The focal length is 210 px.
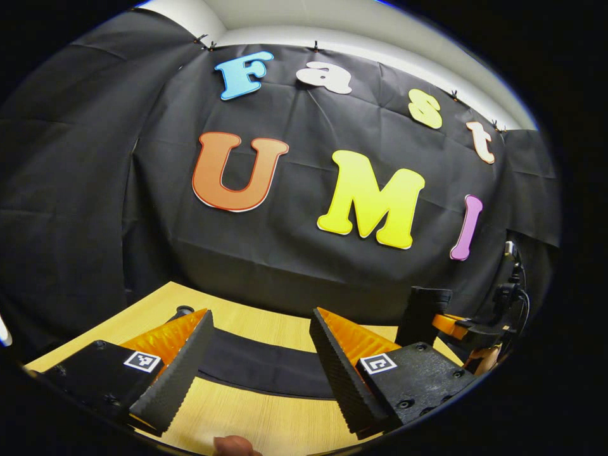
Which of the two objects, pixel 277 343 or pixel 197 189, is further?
pixel 197 189

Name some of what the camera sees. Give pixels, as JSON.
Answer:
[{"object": "worktop", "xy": [257, 421]}]

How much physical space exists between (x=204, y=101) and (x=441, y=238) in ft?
3.375

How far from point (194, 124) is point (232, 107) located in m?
0.158

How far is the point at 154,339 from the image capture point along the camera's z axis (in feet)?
0.240

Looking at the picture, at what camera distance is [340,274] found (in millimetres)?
627

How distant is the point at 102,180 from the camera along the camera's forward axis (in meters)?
0.402

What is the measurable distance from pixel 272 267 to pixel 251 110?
62.7cm

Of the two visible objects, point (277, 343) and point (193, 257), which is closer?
point (277, 343)

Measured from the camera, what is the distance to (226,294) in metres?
0.642

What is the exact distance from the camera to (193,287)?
64.2 cm

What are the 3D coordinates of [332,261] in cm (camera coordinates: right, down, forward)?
(9.0, 11.9, 62.3)

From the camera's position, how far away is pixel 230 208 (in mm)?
611

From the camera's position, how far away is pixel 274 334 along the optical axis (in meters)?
0.504

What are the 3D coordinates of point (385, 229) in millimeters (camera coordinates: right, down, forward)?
(263, 5, 615)

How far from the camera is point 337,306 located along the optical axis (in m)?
0.640

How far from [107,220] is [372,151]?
0.961 metres
